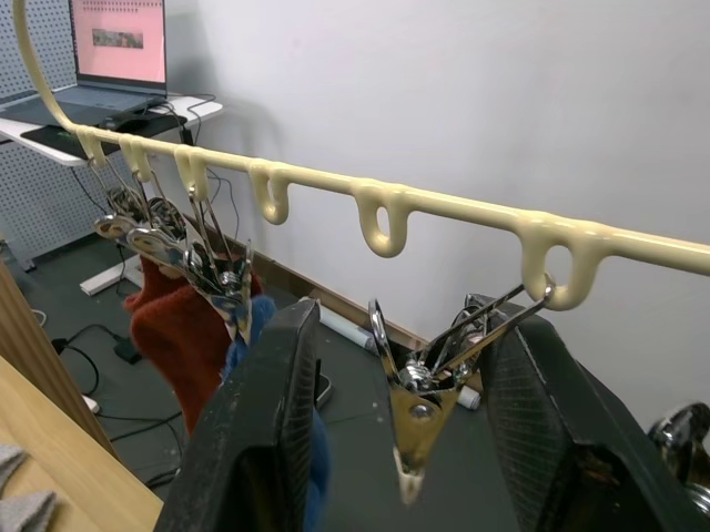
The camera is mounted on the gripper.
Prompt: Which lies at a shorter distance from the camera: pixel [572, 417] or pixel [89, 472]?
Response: Pixel [572, 417].

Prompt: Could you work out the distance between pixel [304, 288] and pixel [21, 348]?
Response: 1027 mm.

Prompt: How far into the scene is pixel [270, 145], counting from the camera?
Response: 1247 mm.

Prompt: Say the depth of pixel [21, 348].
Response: 456 mm.

